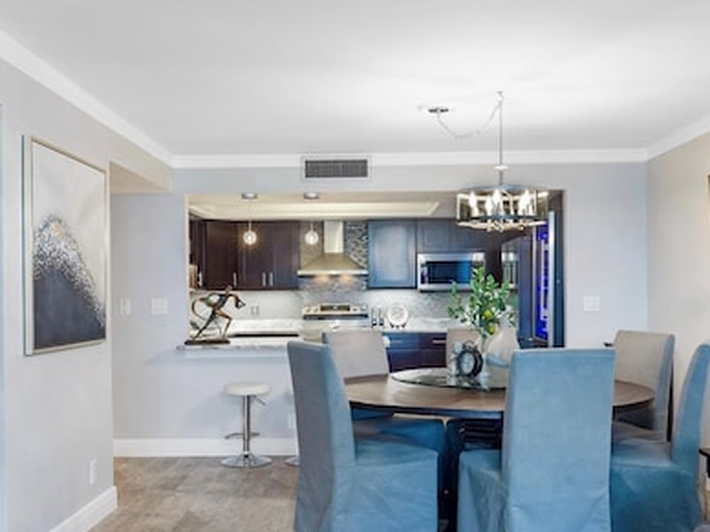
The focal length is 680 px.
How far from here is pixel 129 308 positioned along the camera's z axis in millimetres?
5147

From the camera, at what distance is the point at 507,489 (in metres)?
2.69

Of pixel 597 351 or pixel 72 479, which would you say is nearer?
pixel 597 351

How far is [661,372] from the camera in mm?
3627

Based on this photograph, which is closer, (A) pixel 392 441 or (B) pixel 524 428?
(B) pixel 524 428

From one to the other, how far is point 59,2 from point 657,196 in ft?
12.7

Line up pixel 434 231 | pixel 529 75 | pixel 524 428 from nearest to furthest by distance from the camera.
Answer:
pixel 524 428 < pixel 529 75 < pixel 434 231

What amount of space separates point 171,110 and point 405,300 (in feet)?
13.9

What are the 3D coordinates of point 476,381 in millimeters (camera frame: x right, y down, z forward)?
(643, 610, 3547)

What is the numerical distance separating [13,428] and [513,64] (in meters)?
2.66

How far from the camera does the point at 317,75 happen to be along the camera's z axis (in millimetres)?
3226

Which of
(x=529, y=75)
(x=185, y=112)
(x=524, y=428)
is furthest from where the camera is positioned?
(x=185, y=112)

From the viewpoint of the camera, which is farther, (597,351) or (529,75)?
(529,75)

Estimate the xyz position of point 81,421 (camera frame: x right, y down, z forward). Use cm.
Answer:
(-140, 80, 346)

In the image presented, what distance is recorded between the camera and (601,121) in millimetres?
4059

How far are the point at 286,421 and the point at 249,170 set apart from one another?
6.28 feet

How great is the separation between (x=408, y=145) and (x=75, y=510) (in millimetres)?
3018

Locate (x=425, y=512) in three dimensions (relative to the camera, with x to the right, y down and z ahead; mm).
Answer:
(336, 1177, 3180)

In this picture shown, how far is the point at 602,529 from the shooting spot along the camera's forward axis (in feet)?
8.95

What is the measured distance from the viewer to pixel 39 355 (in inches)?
119

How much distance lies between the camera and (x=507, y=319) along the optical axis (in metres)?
3.65

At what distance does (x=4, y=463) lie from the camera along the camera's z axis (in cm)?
274

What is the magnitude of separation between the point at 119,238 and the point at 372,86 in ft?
8.73
